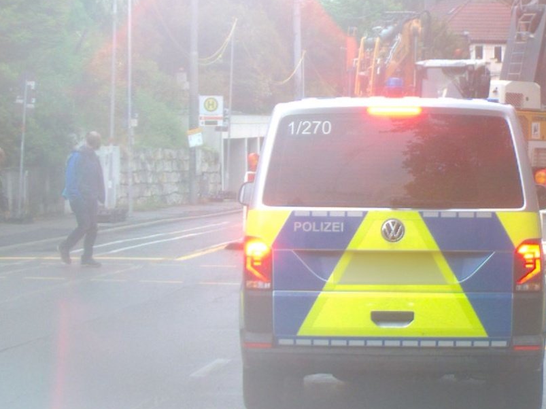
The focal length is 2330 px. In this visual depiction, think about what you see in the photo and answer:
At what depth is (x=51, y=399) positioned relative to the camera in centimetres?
1487

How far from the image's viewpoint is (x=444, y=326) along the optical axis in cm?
1349

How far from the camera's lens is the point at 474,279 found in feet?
44.3

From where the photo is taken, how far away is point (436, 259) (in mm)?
15808

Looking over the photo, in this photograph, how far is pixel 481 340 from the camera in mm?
13516

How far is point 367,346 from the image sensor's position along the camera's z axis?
44.3 ft

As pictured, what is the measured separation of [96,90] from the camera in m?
62.2
